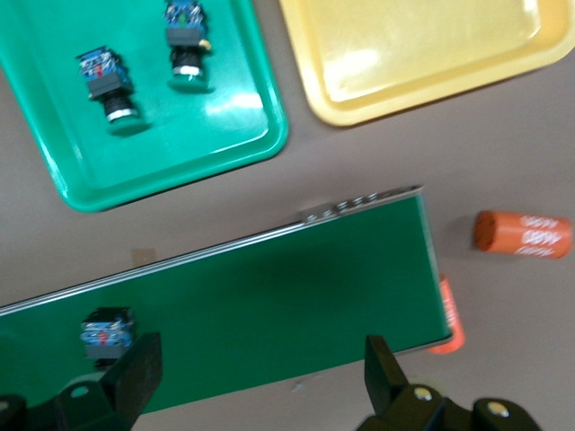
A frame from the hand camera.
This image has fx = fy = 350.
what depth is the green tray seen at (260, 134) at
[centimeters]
36.9
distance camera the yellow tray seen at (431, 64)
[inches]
13.8
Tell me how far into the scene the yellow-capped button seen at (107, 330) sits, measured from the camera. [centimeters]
32.7
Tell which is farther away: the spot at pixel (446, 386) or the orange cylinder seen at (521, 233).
spot at pixel (446, 386)
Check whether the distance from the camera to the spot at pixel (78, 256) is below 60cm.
Yes
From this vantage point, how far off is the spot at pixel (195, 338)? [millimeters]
347
